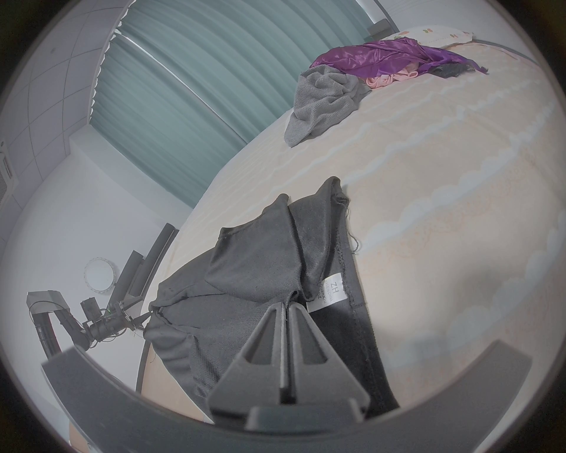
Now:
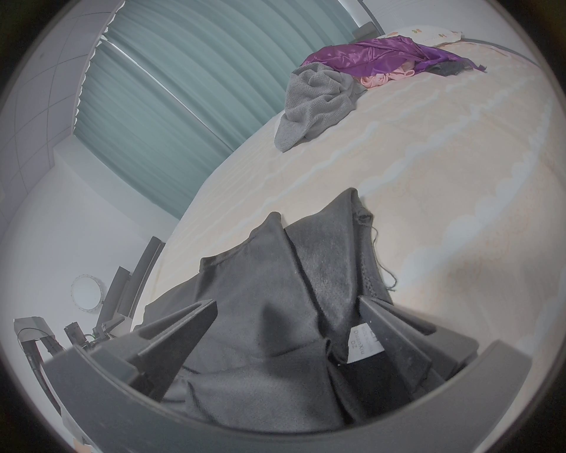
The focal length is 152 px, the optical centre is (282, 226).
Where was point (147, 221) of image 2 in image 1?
[162, 208]
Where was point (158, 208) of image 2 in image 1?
[172, 197]
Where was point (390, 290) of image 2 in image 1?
[354, 253]
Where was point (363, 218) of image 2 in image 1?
[340, 199]
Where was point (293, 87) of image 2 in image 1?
[301, 88]
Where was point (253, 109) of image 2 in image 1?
[267, 103]
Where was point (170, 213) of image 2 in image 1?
[184, 202]
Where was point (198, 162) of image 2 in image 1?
[212, 153]
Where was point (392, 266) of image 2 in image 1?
[358, 235]
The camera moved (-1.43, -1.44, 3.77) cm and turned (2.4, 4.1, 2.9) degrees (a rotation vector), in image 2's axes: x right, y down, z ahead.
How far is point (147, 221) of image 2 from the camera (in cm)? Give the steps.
Match in image 1: (162, 208)
Lens distortion: too large to triangulate
Estimated depth ≈ 185.1 cm
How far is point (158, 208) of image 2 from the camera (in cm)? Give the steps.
Match in image 1: (172, 197)
Lens distortion: too large to triangulate
Estimated depth ≈ 206.9 cm
